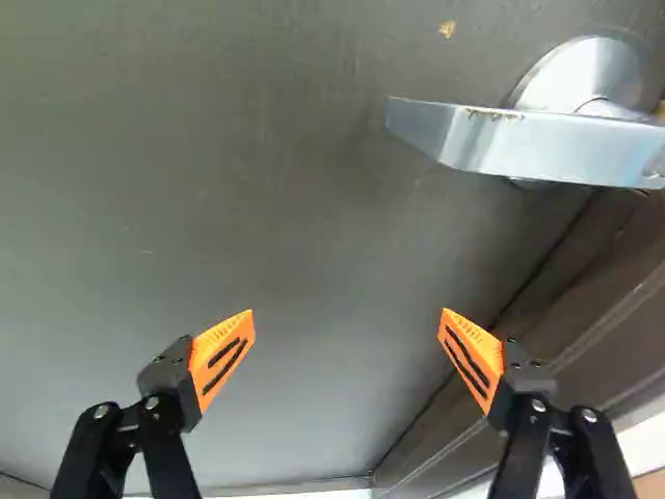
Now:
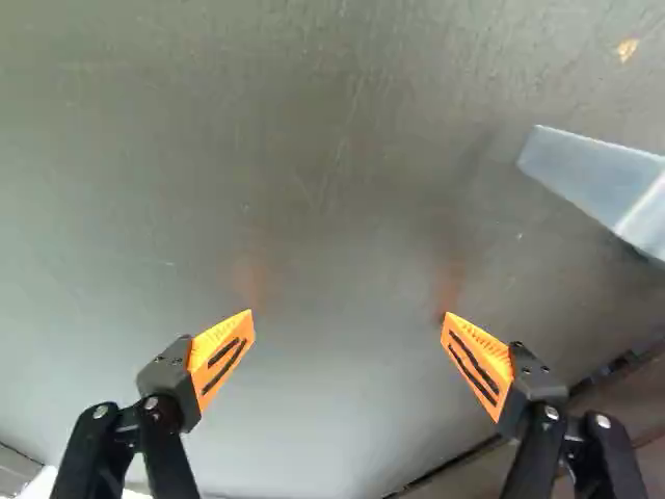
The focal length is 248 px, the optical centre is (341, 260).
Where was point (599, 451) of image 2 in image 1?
on the gripper
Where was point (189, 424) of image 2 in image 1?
on the gripper
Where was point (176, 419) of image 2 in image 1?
on the gripper
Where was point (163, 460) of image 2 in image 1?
on the gripper
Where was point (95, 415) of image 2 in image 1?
on the gripper
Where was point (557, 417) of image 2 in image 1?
on the gripper
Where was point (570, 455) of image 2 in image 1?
on the gripper
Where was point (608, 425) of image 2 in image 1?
on the gripper
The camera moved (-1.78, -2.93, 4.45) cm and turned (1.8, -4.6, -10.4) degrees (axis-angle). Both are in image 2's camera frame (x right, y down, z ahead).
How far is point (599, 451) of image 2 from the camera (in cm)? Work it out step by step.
In image 1: it moves with the camera, so can't triangulate
Depth ≈ 8.5 cm
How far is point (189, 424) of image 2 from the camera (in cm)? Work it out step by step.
In image 1: it moves with the camera, so can't triangulate
Depth ≈ 11.7 cm
